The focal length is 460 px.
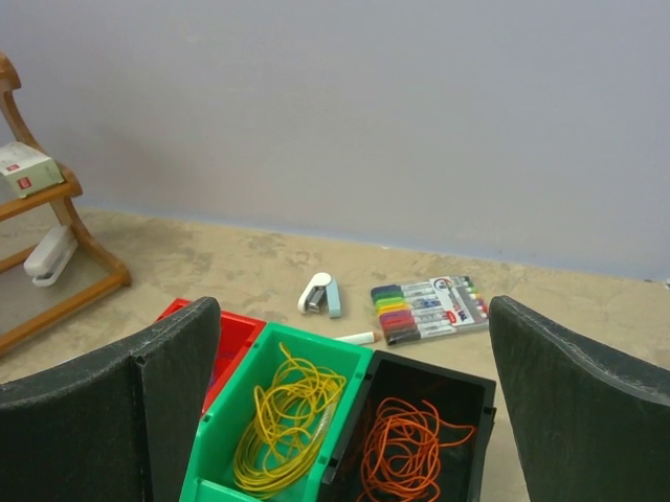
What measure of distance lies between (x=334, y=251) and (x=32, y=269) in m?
0.419

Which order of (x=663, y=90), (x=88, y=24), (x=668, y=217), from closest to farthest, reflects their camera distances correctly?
(x=663, y=90) < (x=668, y=217) < (x=88, y=24)

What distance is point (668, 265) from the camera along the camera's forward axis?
606 millimetres

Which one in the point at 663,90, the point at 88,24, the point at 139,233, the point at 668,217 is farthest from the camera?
the point at 139,233

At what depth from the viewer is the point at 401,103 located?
58.1 cm

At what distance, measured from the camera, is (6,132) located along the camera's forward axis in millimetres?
832

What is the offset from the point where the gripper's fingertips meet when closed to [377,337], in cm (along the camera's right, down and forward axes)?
(4.7, 9.0, 41.6)

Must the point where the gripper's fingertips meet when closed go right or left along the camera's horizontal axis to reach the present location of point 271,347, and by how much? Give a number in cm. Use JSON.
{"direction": "left", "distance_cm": 7.2}

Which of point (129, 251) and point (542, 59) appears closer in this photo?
point (542, 59)

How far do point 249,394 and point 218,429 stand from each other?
51 millimetres

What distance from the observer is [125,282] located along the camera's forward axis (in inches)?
26.18

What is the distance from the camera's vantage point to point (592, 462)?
8.2cm

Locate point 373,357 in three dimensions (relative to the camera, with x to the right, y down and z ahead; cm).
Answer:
(3.8, 10.5, 44.5)

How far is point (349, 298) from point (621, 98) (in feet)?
1.345

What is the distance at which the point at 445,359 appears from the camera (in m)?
0.535

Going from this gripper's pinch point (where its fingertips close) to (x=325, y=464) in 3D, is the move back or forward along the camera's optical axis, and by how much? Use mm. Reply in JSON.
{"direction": "forward", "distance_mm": 213}

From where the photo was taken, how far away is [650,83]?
484 millimetres

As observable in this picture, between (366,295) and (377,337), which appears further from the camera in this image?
(366,295)

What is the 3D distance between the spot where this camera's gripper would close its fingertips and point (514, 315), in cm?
5.1

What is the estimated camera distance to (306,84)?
0.602 metres

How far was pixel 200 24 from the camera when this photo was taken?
0.597 meters

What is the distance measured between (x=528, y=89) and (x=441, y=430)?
399 mm

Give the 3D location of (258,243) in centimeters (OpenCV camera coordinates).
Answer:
(-12.3, -1.2, 74.3)

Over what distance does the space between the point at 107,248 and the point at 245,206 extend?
0.233m

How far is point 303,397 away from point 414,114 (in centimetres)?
37.3

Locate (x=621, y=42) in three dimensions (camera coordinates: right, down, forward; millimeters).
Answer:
(307, -224, 470)
